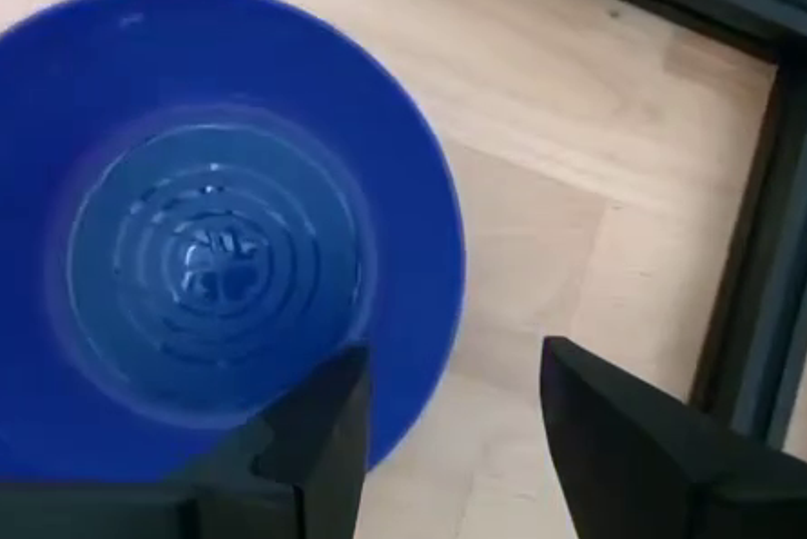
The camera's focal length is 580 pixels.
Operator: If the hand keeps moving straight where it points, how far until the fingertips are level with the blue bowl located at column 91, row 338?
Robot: 3.4 centimetres
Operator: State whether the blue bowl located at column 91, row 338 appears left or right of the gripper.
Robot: Left
